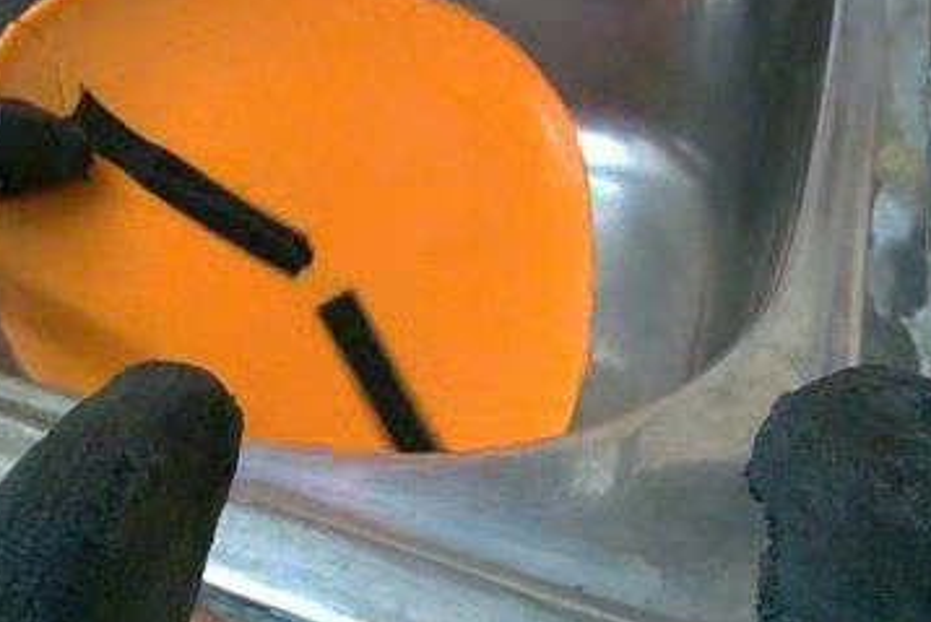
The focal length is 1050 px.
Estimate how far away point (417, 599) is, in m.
0.163
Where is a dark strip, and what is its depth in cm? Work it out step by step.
Pixel: (152, 167)
Endpoints: (76, 112), (307, 267)
Size in pixels = √((307 - 76)² + (267 - 112)²) = 278 px
Physical size ≈ 8.8 cm
Distance from the camera = focal length · physical size / size in pixels = 1050 · 8.8 / 278 = 33.2 cm
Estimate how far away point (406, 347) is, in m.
0.319
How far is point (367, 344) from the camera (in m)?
0.330
